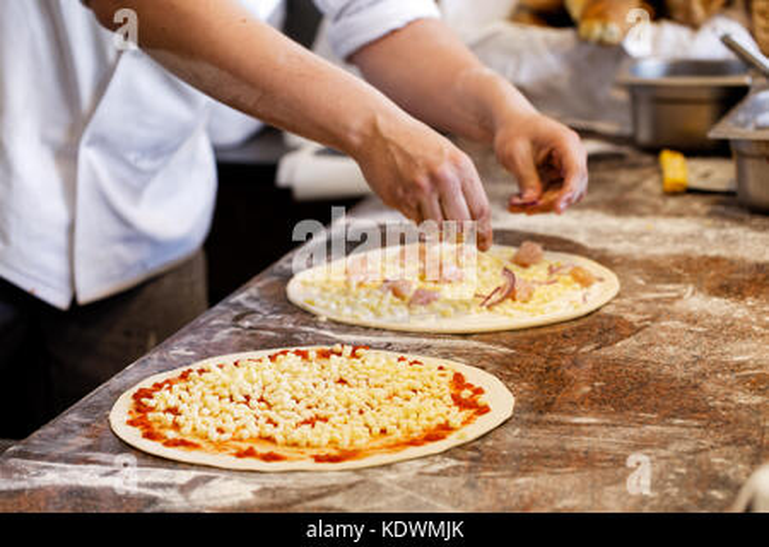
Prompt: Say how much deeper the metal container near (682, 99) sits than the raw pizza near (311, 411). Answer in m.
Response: 0.83 m

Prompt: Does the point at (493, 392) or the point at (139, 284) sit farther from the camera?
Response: the point at (139, 284)

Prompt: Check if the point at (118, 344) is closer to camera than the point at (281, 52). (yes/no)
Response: no

